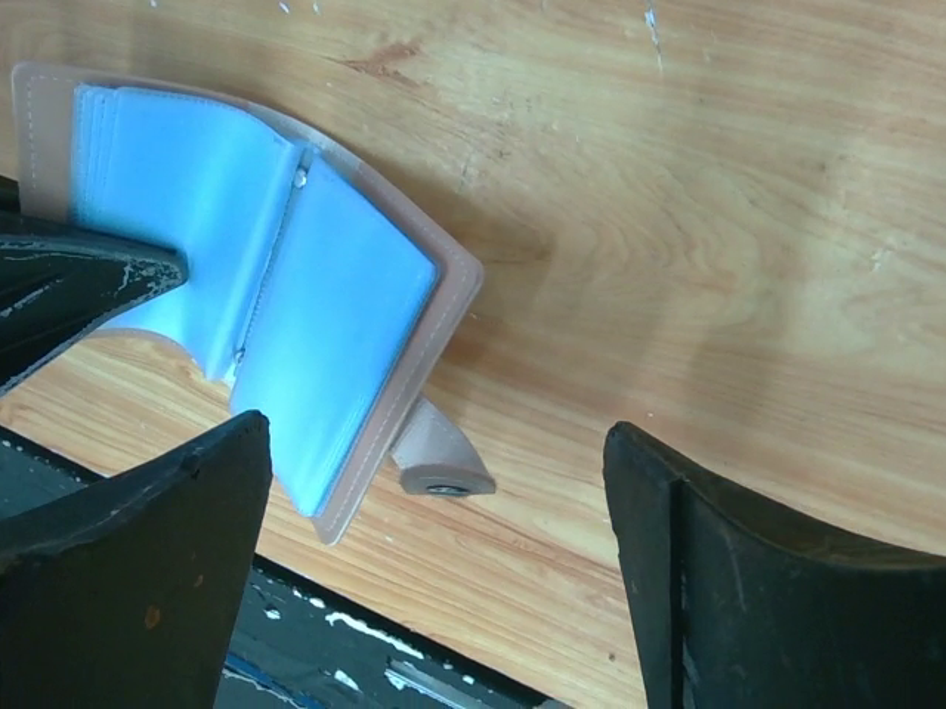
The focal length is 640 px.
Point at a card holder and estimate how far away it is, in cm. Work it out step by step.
Location: (339, 281)
Opposite edges: (65, 66), (491, 491)
Span in the image = sqrt((491 - 65)^2 + (491 - 66)^2) = 602 px
Physical span: about 16.7 cm
Depth = focal length * physical span / span in the image = 640 * 16.7 / 602 = 17.8 cm
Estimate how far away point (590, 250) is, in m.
0.178
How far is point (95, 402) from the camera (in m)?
0.275
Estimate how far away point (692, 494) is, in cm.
9.4
